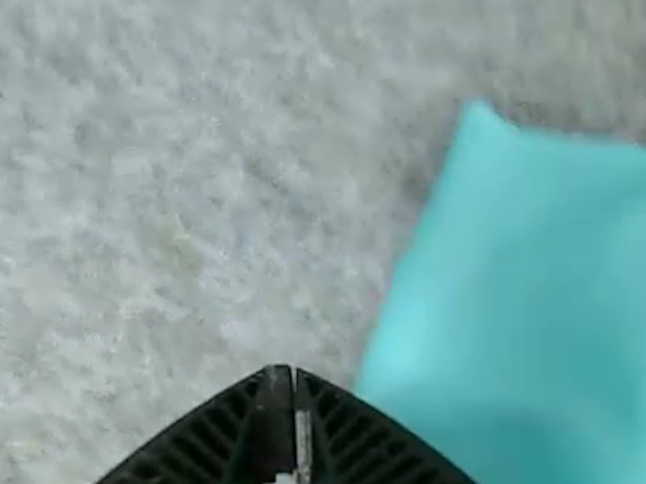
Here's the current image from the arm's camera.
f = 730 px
Of the surface at (371, 133) and the surface at (290, 449), the lower depth value goes to the surface at (290, 449).
Between the surface at (284, 435) and the surface at (539, 314), the one more in the foreground is the surface at (284, 435).
In camera coordinates, the surface at (539, 327) has a depth of 18 centimeters.
The distance from the camera to the surface at (207, 252) is 17 centimeters.
